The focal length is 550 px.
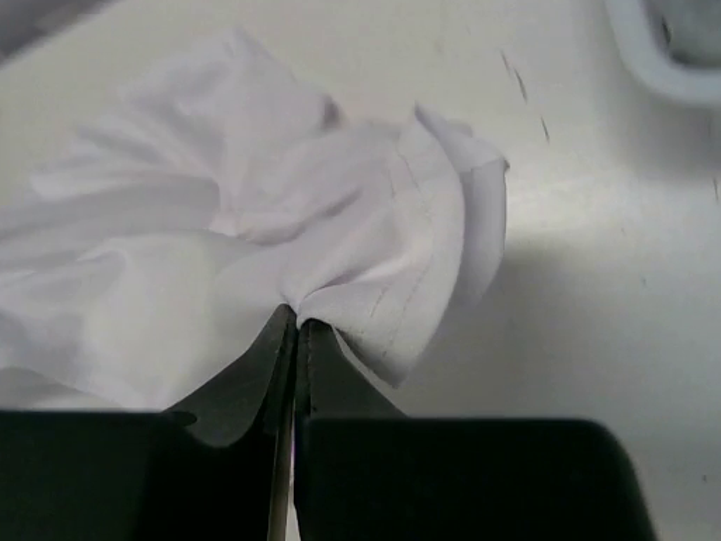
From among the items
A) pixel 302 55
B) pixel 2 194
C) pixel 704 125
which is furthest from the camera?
pixel 2 194

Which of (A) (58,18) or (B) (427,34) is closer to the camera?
(B) (427,34)

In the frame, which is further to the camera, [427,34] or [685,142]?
[427,34]

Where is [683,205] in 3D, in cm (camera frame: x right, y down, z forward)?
(19.1, -3.8, 33.5)

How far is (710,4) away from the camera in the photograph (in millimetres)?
304

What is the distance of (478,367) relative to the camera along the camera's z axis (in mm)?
374

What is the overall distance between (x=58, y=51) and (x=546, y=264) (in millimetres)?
537

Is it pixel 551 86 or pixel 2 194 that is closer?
pixel 551 86

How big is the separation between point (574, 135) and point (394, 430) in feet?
1.203

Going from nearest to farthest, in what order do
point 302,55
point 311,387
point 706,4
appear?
point 311,387 < point 706,4 < point 302,55

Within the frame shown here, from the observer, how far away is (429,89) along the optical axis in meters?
0.400

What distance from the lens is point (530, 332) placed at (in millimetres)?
363

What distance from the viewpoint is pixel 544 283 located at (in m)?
0.362

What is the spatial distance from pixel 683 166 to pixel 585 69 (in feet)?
0.283

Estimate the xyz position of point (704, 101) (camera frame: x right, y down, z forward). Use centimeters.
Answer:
(14.9, -7.3, 24.5)

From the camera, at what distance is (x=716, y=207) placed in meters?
0.329

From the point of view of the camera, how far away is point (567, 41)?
366 millimetres

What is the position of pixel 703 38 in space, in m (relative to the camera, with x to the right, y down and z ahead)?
(0.185, -0.126, 0.305)

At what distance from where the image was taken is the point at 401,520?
0.101ft

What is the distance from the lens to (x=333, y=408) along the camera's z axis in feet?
0.266

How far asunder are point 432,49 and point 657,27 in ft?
0.552

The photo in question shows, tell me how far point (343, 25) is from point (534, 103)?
0.538 ft

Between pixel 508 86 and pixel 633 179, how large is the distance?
0.102m
